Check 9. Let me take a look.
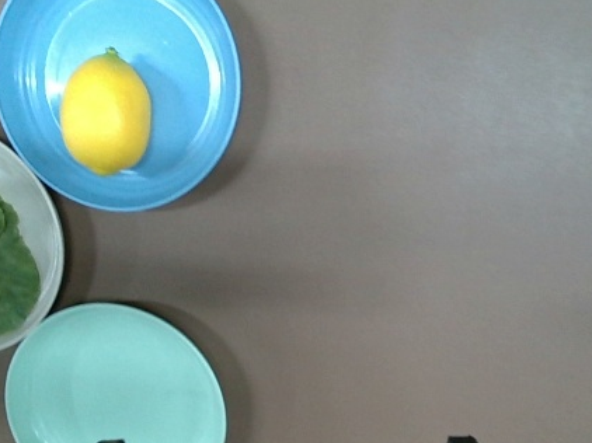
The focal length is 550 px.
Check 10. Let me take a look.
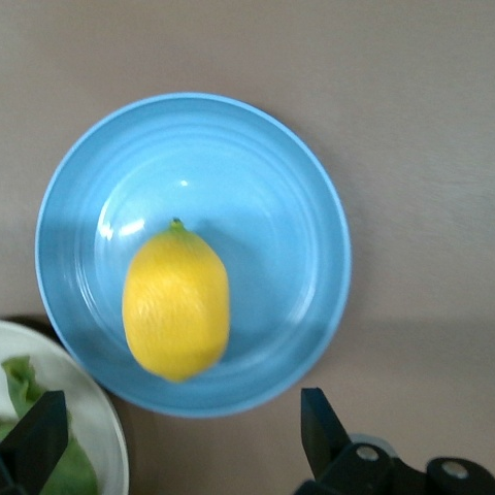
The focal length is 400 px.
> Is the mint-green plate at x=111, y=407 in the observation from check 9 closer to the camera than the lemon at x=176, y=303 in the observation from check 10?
no
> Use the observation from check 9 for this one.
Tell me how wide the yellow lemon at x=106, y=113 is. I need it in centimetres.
6.8
